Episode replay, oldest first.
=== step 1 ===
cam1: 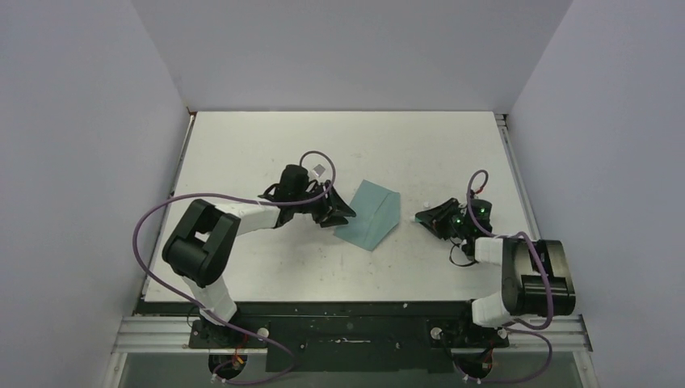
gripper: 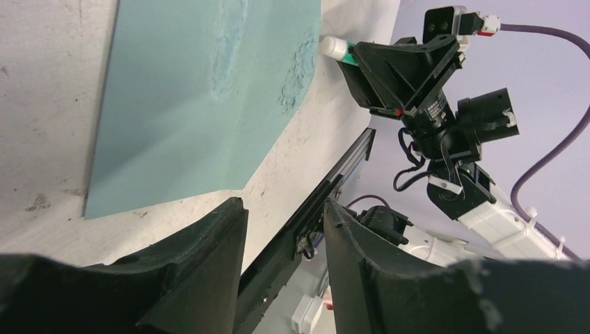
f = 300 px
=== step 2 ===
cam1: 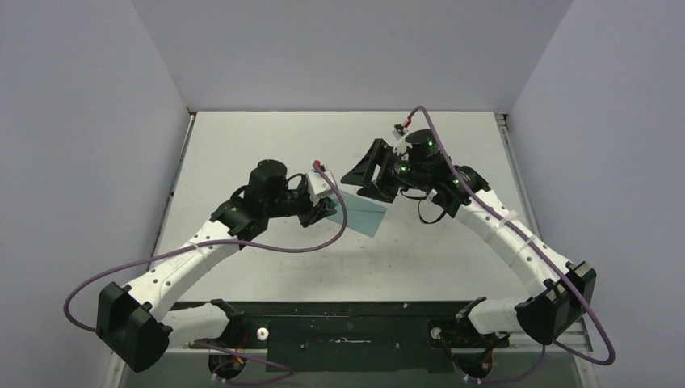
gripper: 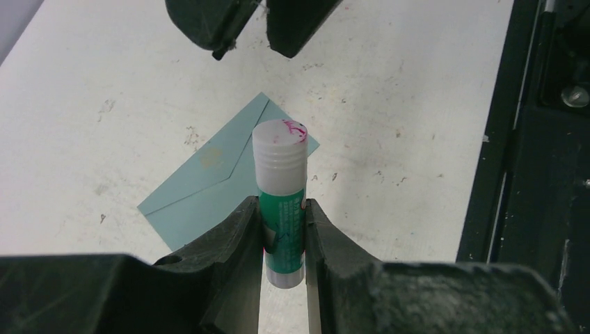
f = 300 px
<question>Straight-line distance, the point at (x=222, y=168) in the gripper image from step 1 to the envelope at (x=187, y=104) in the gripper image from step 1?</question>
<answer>0.069 m.</answer>
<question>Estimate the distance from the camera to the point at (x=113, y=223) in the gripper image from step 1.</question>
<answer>0.164 m.</answer>
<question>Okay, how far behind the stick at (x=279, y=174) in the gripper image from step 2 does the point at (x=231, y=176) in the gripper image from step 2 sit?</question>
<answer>0.274 m.</answer>
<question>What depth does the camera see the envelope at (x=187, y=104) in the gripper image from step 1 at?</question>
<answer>0.180 m.</answer>
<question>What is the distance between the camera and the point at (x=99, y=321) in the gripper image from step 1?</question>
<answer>0.046 m.</answer>
